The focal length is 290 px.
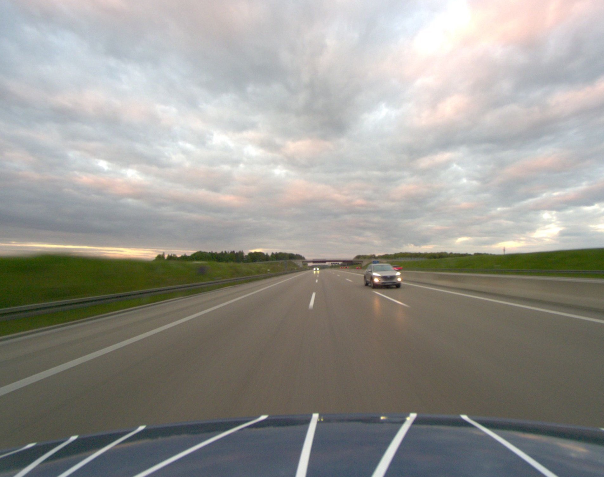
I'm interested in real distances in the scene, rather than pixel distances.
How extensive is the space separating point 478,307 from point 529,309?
150cm

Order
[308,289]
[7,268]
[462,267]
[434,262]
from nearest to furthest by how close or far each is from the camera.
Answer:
[7,268] → [308,289] → [462,267] → [434,262]

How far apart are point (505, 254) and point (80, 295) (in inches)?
2342

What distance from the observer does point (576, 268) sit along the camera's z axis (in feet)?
103

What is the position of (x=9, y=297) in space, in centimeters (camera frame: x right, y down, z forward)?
(-1013, 209, 1043)

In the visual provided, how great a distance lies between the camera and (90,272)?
14794 mm

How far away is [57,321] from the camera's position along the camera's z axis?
9.47m

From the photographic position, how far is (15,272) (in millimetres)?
11829

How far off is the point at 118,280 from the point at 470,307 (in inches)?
681

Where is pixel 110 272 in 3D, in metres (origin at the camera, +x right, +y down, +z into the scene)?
(-10.38, 1.94, 16.25)

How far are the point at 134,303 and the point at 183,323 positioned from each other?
6.14m

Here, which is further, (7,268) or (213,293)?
(213,293)

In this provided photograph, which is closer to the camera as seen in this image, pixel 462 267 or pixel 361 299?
pixel 361 299

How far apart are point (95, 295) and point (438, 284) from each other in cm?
1947

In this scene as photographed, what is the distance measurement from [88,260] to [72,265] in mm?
2015

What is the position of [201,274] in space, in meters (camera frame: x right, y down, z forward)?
(-9.20, 3.48, 27.16)

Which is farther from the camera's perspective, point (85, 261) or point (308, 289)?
point (308, 289)

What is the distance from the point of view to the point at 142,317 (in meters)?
10.6

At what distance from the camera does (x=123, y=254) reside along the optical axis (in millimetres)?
19826

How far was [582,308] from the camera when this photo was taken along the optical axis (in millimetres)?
8166

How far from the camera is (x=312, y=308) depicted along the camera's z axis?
11060 millimetres

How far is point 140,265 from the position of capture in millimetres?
20001

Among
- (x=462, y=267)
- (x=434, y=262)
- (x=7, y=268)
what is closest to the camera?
(x=7, y=268)
